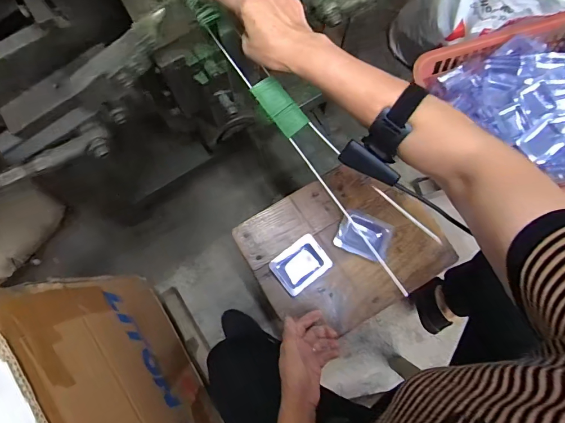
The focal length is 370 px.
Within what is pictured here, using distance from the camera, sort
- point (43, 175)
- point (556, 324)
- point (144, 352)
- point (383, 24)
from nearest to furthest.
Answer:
point (556, 324)
point (144, 352)
point (43, 175)
point (383, 24)

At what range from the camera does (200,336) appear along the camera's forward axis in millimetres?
1038

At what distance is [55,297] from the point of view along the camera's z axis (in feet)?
1.560

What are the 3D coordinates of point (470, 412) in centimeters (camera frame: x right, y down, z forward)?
(14.8, 15.8, 29.0)

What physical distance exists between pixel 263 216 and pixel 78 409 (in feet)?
1.236

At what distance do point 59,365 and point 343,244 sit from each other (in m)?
0.433

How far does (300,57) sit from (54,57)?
1.096ft

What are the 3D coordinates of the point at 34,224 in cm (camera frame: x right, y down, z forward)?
(-60.4, 3.1, 90.0)

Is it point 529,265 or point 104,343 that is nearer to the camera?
point 529,265

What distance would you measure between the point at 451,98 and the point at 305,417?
0.784 meters

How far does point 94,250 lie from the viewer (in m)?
1.112

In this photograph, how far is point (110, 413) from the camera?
43.7cm

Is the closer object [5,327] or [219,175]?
[5,327]

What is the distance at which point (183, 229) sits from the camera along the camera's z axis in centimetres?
110.7

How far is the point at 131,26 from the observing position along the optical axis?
1.505ft

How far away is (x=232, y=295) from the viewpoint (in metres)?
1.046

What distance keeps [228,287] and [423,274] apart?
57.3cm

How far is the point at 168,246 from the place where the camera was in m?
1.093

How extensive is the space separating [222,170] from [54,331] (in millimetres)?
753

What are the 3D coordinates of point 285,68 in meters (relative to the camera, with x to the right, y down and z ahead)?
(0.003, -0.157, 0.407)

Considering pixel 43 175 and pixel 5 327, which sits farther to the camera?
pixel 43 175

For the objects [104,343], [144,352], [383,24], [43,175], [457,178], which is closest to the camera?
[457,178]

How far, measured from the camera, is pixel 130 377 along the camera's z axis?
52.7cm
